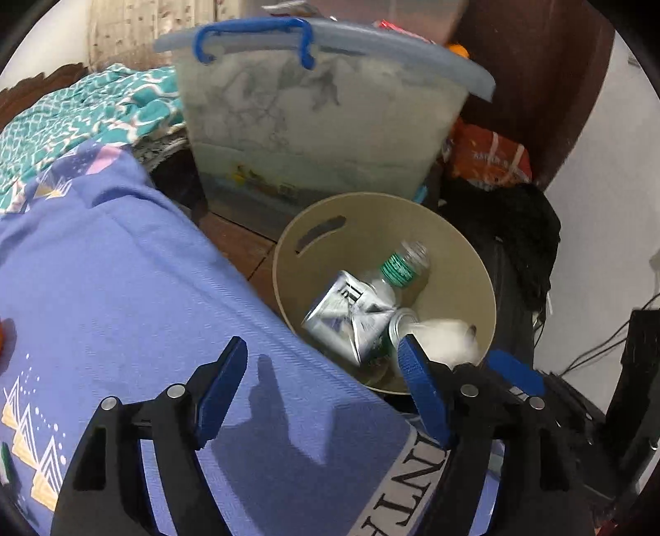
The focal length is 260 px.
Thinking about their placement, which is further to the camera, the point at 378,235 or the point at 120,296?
the point at 378,235

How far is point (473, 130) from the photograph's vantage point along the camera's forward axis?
719 mm

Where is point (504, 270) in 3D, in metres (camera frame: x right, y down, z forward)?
(0.417, 0.002, 0.502)

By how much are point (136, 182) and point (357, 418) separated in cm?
31.2

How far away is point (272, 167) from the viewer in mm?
327

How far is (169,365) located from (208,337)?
3.2 centimetres

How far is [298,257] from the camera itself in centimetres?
26.0

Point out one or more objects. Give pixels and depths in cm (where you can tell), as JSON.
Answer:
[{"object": "can", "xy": [398, 326]}, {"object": "paper ball", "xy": [444, 336]}, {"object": "blue handle", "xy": [308, 43]}, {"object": "green label", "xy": [398, 268], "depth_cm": 28.3}, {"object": "beige bin", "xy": [289, 264], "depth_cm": 23.7}, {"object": "milk carton", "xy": [351, 317]}]

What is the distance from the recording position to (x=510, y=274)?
50.0 cm

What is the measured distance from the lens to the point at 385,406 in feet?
0.430

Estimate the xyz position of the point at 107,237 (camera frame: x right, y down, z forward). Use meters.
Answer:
(-0.205, -0.031, 0.166)

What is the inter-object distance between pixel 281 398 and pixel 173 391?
0.071m

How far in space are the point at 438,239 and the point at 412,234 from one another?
33 mm

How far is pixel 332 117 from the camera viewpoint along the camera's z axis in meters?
0.238

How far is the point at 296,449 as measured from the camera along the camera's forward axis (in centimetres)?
10.8

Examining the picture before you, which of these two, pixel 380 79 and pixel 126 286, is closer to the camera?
pixel 126 286

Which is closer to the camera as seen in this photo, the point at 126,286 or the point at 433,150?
the point at 126,286

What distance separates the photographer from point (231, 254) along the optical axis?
46.5 cm
